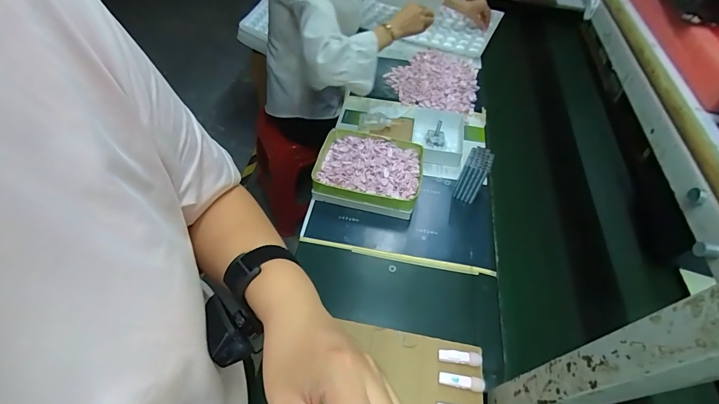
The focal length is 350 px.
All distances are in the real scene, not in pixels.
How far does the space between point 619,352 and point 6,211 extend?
42.0 centimetres

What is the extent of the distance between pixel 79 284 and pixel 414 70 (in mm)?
1065

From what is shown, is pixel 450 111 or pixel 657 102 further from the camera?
pixel 450 111

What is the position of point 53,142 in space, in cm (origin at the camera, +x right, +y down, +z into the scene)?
(-15.6, -3.1, 18.0)

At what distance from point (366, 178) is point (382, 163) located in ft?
0.163

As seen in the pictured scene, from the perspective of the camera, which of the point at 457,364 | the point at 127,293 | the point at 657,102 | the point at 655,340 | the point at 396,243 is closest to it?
the point at 127,293

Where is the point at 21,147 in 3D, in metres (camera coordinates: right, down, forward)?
(-0.161, -0.026, 0.167)

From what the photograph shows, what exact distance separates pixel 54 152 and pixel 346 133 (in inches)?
28.14

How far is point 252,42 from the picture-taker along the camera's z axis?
153.2cm

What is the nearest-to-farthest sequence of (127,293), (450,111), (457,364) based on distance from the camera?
(127,293) → (457,364) → (450,111)

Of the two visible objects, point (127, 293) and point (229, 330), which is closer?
point (127, 293)

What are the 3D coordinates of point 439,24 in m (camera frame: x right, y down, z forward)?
(0.287, -0.636, 1.262)

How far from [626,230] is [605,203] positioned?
99mm

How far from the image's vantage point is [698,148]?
302 millimetres

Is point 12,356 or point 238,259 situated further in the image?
point 238,259

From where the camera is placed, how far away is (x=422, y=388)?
0.517m

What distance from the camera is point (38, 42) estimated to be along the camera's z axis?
17.6 cm

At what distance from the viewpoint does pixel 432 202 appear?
0.818 m

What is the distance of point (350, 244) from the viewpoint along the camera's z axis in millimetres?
740

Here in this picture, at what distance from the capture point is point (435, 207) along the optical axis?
814 mm

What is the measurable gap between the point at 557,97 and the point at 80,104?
3.677 feet

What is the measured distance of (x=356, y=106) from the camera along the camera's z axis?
1031 millimetres

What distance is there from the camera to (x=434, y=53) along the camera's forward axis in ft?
3.701
